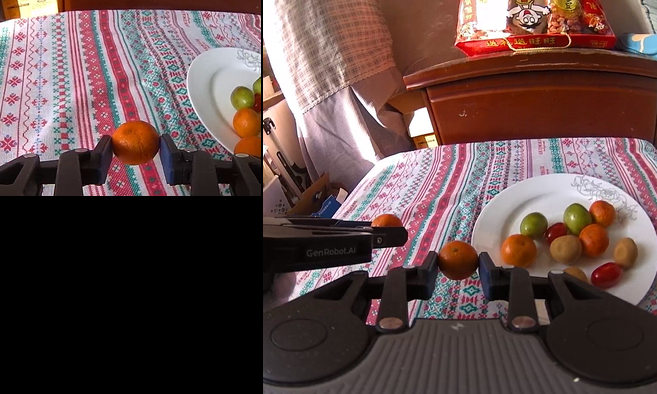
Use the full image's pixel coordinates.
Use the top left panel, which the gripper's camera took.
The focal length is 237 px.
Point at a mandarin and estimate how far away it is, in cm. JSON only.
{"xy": [136, 142], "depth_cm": 13.5}
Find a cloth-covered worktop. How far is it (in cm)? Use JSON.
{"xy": [42, 70], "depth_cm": 27.0}
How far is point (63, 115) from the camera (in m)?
0.222
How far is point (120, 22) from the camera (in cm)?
35.5
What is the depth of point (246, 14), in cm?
43.3
